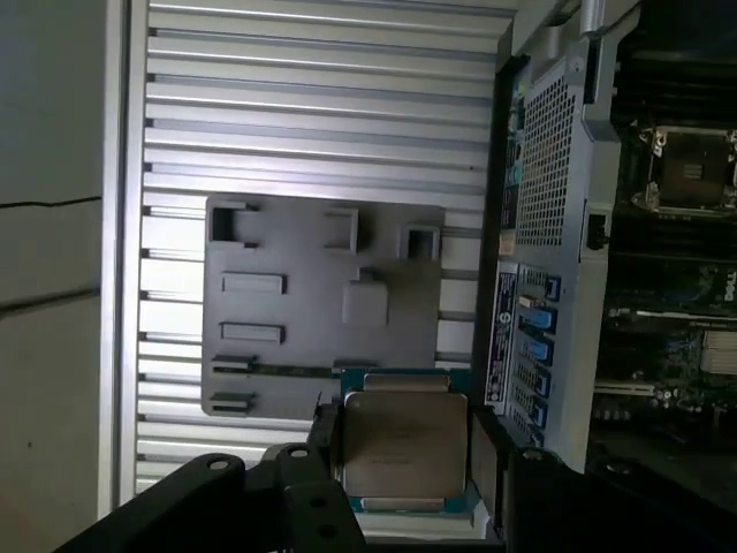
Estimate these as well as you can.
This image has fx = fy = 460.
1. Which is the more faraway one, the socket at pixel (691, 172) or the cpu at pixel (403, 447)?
the socket
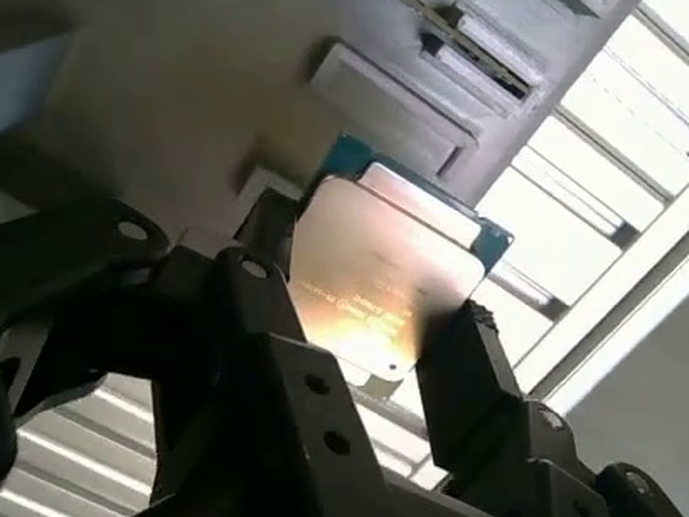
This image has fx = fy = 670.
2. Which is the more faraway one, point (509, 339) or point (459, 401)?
point (509, 339)
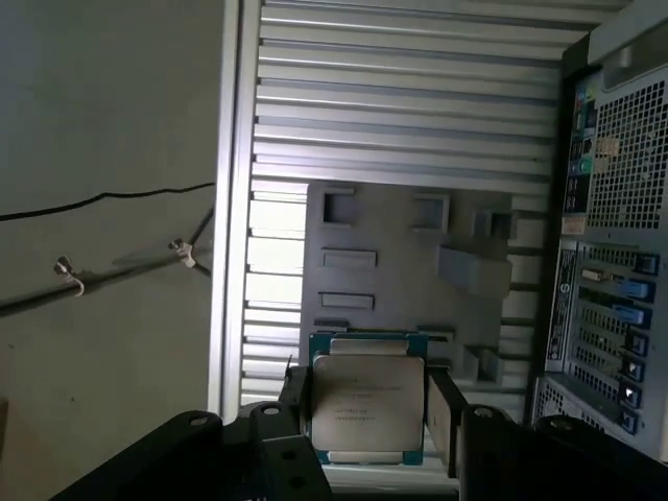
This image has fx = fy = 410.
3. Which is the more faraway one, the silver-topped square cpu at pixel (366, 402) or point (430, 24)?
point (430, 24)
